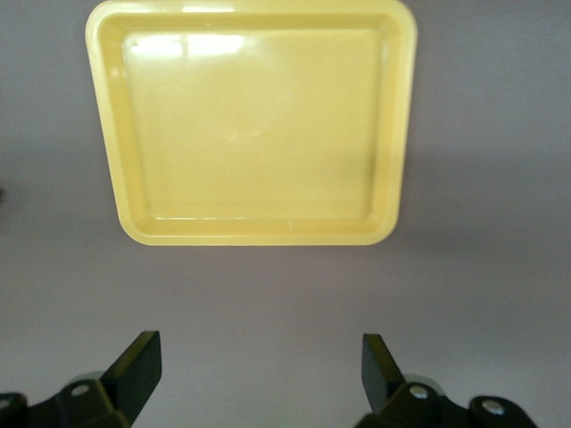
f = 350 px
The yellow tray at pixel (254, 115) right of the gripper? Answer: No.
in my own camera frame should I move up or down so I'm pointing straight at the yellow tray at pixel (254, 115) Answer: I'd say up.
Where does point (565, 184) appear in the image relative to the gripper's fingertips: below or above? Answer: In the image, point (565, 184) is above the gripper's fingertips.
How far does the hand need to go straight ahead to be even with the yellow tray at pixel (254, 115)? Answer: Around 254 mm forward.
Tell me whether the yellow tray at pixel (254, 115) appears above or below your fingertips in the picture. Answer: The yellow tray at pixel (254, 115) appears above the fingertips in the picture.
